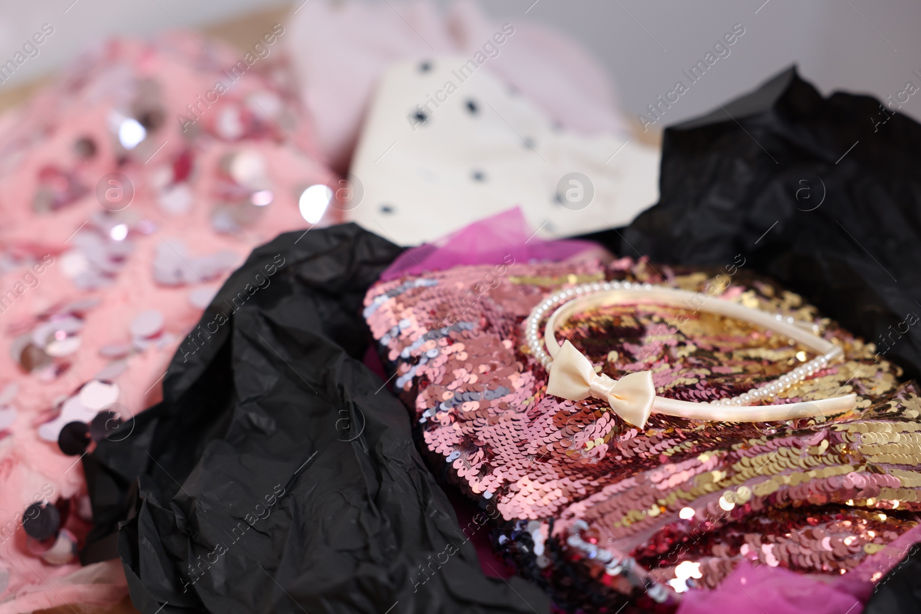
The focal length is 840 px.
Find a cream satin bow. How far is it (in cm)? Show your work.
Pixel: (601, 386)
Edges: (550, 366), (651, 405)
Apparent size = √((651 - 550)² + (405 - 366)²) = 108 px
True size ≈ 4.5 cm
Distance = focal length · true size / apparent size = 840 · 4.5 / 108 = 35.0 cm
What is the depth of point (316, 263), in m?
0.441
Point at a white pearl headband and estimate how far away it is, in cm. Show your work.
Pixel: (641, 384)
Edges: (525, 334), (854, 395)
Apparent size = √((854 - 525)² + (395 - 334)²) = 335 px
True size ≈ 14.2 cm
Distance = focal length · true size / apparent size = 840 · 14.2 / 335 = 35.6 cm
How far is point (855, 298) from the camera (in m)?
0.445
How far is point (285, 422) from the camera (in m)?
0.392
